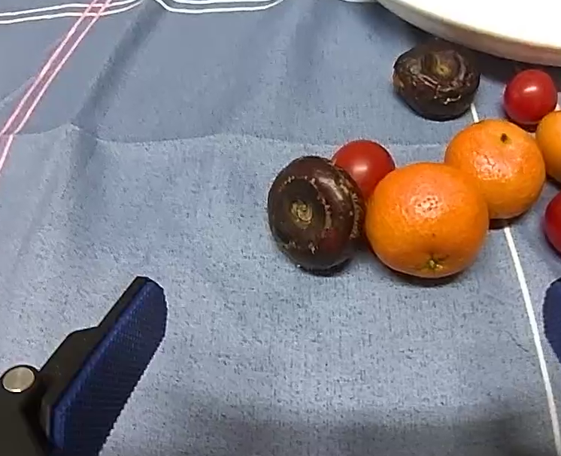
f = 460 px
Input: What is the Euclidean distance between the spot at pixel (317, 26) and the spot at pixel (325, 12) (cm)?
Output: Straight-line distance, the spot at pixel (317, 26) to the spot at pixel (325, 12): 1.7 cm.
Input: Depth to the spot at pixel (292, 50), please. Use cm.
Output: From the lens, the spot at pixel (292, 50) is about 25.8 cm away.
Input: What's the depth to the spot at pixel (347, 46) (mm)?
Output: From the viewpoint of this photo, the spot at pixel (347, 46) is 259 mm away.
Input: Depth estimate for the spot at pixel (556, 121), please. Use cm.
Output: The distance between the lens and the spot at pixel (556, 121) is 17.9 cm.
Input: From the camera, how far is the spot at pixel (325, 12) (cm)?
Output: The spot at pixel (325, 12) has a depth from the camera of 27.8 cm.
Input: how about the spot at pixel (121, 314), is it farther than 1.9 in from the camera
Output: Yes
